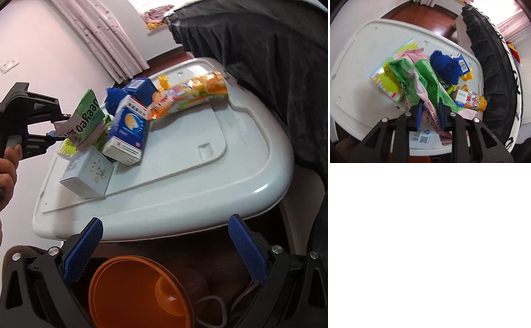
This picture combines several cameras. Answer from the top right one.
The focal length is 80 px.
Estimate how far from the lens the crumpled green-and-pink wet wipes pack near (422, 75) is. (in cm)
Approximately 11.7cm

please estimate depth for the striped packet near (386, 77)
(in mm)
Approximately 132mm

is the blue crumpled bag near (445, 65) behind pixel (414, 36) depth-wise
No

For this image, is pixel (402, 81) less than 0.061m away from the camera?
No

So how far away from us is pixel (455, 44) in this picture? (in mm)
Approximately 316mm

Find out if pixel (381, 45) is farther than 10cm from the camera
Yes

